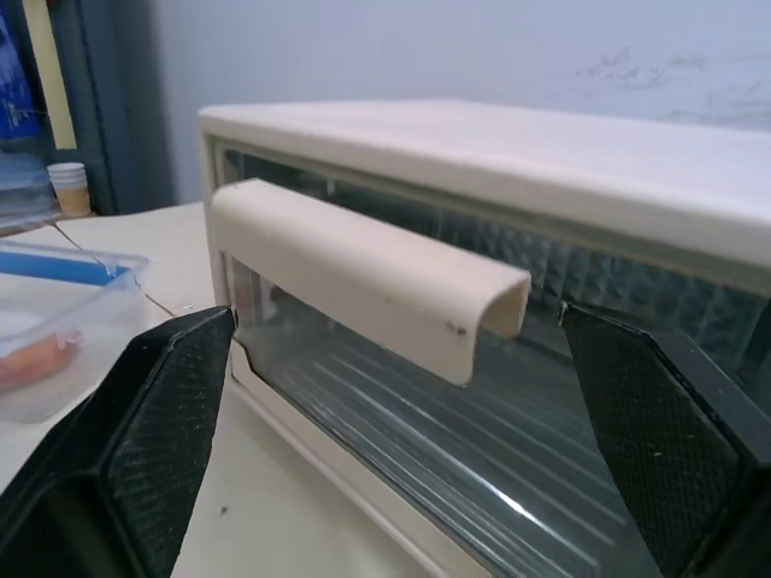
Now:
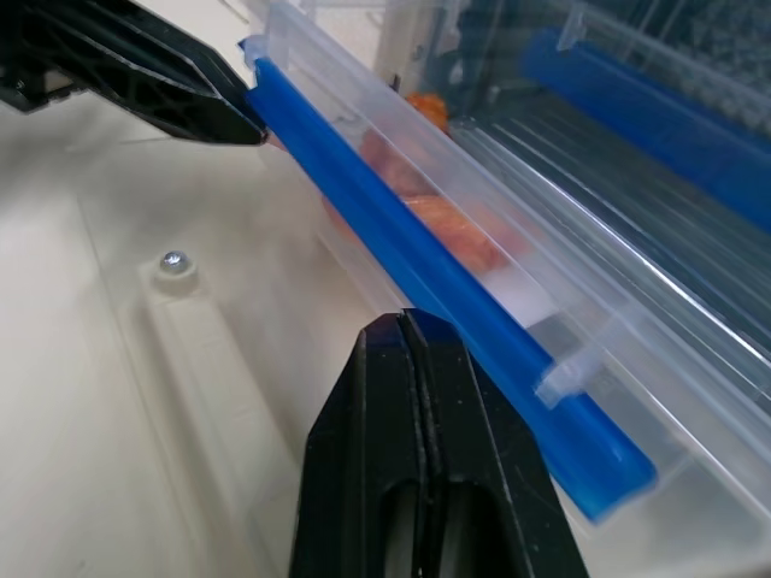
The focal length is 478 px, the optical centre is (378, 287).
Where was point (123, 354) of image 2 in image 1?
out of view
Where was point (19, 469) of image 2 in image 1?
out of view
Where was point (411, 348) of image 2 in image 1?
on the gripper
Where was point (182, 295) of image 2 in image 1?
out of view
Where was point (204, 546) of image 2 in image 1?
out of view
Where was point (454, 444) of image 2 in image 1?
on the gripper
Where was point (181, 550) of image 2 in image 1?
out of view
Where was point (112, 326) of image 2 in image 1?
out of view
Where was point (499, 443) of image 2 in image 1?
on the gripper
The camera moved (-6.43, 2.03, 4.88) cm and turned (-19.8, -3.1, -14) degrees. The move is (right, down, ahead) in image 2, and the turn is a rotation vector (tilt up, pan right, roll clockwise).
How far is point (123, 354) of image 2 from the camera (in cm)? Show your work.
In image 1: out of view, so can't triangulate
Depth by eye ≈ 16.5 cm
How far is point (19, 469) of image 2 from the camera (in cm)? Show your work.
In image 1: out of view, so can't triangulate
Depth by eye ≈ 13.7 cm
